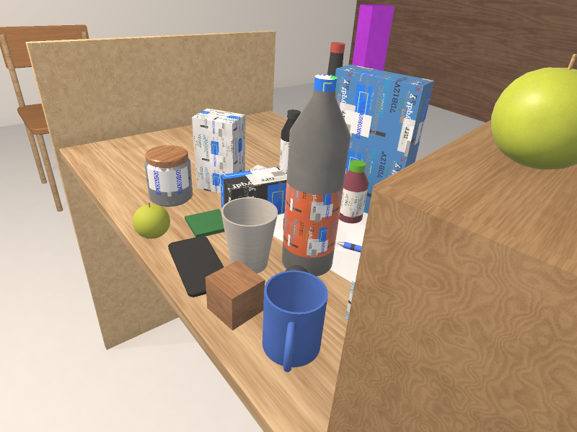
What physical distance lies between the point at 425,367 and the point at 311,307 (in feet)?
0.880

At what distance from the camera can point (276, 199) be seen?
813 mm

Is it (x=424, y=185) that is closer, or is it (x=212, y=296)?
(x=424, y=185)

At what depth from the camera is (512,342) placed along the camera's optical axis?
0.798 feet

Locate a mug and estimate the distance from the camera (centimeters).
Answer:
(303,324), 48.2 centimeters

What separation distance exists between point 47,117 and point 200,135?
44.7 cm

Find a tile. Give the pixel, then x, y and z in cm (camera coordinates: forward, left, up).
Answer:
(205, 223), at (77.9, 15.7, -1.4)

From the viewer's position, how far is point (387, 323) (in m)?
0.308

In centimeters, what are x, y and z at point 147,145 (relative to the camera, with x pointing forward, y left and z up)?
(110.3, 38.0, 19.2)

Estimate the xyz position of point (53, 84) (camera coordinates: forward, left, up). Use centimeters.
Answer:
(97.7, 56.3, 31.5)

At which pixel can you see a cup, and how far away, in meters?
(249, 237), 0.620 meters

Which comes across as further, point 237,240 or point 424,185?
point 237,240

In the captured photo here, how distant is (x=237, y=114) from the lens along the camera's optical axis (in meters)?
0.851

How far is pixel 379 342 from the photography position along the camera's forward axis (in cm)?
32.1

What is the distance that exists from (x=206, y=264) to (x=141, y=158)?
19.07 inches

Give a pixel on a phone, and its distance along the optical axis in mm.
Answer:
(195, 263), 675 mm

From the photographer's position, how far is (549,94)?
0.278 metres

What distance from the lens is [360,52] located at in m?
2.728

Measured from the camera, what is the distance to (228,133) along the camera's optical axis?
2.678ft

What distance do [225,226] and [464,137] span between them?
37.5 centimetres

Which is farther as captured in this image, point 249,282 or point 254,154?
point 254,154
